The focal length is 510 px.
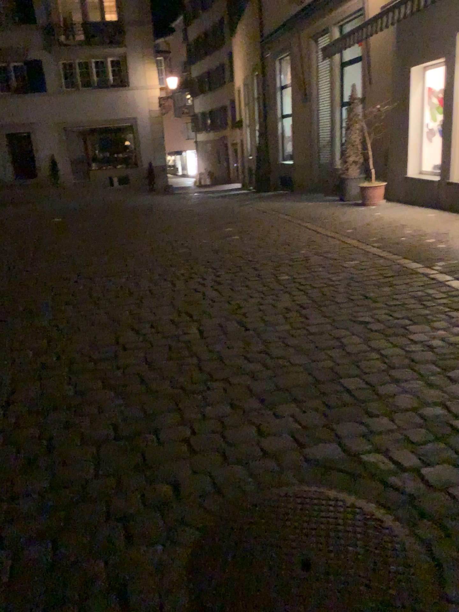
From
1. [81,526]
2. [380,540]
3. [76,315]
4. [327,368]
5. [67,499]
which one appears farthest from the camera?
[76,315]

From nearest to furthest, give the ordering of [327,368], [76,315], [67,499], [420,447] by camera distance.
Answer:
[67,499] → [420,447] → [327,368] → [76,315]

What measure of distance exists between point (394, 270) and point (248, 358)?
7.77ft

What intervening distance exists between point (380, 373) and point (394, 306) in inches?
45.1

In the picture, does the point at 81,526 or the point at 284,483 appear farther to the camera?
the point at 284,483

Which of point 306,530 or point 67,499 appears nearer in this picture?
point 306,530

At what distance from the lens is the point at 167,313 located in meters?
3.97

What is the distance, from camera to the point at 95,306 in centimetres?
422

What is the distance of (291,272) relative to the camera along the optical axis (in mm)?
4961

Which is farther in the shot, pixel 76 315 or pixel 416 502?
pixel 76 315

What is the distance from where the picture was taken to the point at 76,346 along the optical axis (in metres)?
3.37

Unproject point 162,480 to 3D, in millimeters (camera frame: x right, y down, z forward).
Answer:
(-258, 709, 1979)

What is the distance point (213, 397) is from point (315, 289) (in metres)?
2.01

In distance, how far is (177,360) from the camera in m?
3.08

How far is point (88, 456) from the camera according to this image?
217cm

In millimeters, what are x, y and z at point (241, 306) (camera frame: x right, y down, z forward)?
(104, 54, 4039)

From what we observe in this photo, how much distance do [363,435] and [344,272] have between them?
9.16ft

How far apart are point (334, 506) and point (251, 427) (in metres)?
0.60

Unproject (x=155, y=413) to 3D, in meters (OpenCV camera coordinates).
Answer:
(-0.36, 0.56, 2.49)

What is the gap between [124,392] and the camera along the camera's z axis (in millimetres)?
2729

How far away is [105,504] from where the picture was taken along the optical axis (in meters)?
1.88

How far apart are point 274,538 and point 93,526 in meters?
0.64

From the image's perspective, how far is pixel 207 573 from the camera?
5.13 feet
